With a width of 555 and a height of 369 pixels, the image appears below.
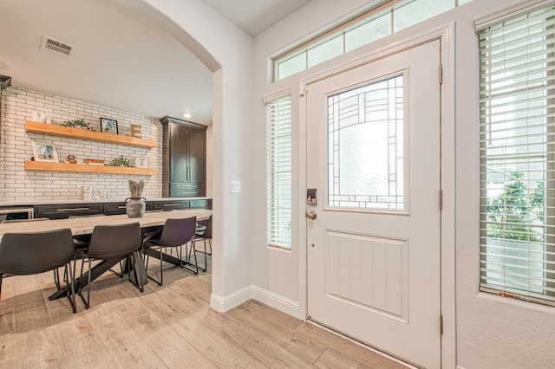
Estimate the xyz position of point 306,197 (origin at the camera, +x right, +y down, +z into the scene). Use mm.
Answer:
(245, 113, 2010)

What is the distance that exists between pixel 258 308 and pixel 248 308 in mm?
96

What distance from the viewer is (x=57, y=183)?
4.19m

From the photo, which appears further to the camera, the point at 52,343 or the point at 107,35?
the point at 107,35

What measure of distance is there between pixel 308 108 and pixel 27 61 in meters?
3.67

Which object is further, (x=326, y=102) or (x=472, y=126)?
(x=326, y=102)

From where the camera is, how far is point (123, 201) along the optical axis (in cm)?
448

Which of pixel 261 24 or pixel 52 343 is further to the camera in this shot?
pixel 261 24

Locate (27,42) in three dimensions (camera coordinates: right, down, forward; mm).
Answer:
(-2751, -1559, 2619)

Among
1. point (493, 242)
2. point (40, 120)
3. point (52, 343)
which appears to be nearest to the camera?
point (493, 242)

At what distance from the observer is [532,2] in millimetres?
1162

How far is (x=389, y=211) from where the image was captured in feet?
5.22

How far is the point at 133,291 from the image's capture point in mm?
2576

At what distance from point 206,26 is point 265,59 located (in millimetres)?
591

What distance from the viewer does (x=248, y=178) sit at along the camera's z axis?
2406 millimetres

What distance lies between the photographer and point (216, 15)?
2.12m

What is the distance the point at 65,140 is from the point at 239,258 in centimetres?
423

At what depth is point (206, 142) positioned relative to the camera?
20.7ft

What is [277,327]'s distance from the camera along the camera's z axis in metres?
1.90

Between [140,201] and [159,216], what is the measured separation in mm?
319

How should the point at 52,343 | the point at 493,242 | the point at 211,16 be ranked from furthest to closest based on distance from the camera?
1. the point at 211,16
2. the point at 52,343
3. the point at 493,242

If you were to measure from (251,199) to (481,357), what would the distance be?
1.95 meters

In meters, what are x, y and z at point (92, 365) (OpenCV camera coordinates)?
(-1.16, 1.14, 1.49)
